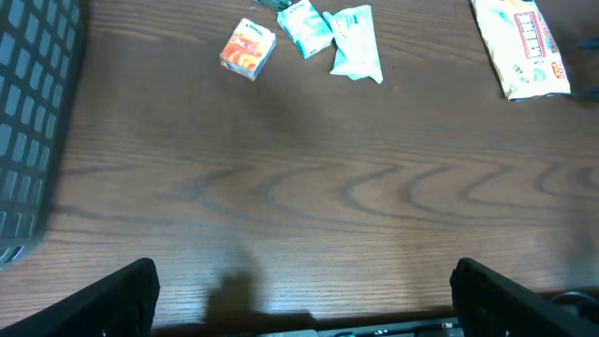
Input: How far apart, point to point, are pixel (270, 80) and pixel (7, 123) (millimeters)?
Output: 293 millimeters
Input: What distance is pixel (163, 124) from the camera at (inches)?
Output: 15.8 inches
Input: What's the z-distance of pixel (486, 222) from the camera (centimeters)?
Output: 45.9 centimeters
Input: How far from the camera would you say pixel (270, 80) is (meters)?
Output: 0.443 meters
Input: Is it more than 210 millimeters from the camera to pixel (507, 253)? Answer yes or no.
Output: yes
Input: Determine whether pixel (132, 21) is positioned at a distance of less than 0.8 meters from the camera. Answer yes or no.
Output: yes
